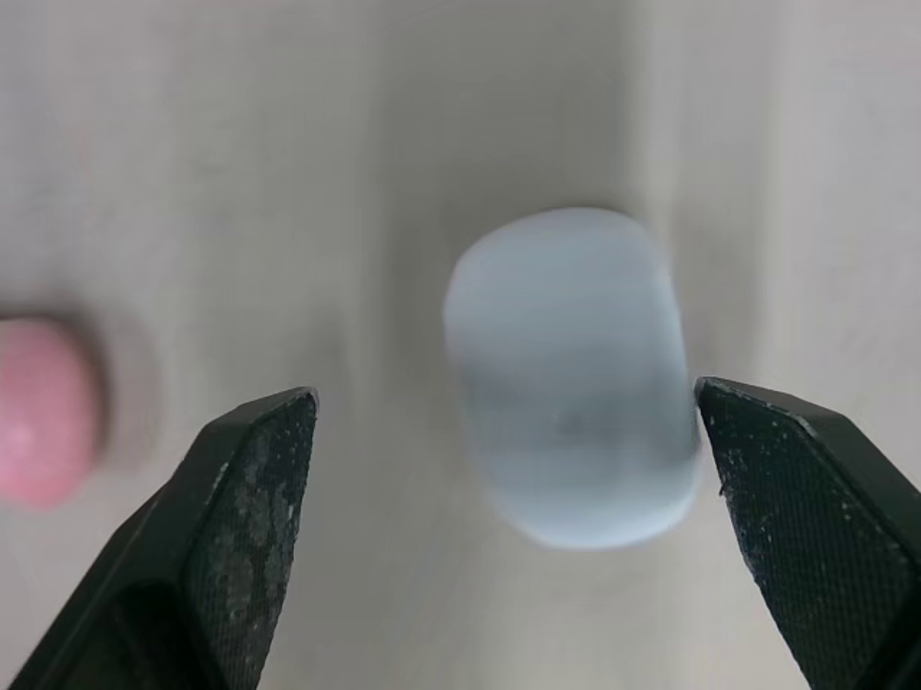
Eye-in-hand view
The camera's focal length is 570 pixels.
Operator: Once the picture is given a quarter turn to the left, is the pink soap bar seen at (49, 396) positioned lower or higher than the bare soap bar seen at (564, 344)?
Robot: lower
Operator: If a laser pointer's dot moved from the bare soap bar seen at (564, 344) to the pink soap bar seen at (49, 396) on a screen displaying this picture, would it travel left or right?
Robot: left
